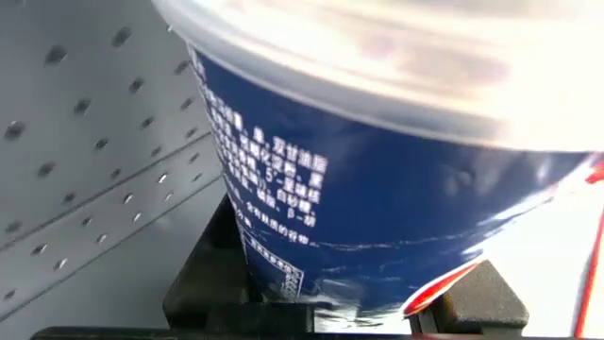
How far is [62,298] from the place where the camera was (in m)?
0.178

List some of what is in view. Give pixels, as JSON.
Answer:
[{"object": "can", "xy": [377, 208]}]

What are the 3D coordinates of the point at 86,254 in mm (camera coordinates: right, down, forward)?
(-131, 49, 186)

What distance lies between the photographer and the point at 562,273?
252 mm

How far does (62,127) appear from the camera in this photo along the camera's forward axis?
4.99 inches

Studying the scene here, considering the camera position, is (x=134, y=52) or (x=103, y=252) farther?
(x=103, y=252)

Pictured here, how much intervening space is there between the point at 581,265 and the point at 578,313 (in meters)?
0.049

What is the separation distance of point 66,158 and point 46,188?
0.057 feet

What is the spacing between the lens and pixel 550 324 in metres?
0.221

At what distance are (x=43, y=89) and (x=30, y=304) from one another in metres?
0.134

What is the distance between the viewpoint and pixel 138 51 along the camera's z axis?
130mm

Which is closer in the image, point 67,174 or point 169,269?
point 67,174

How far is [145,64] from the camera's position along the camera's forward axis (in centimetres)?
13.7

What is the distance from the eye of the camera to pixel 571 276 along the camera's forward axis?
25.3cm

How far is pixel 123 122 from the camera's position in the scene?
0.148 m

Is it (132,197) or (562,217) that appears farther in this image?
(562,217)

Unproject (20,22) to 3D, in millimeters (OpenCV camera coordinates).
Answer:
(-86, -47, 94)
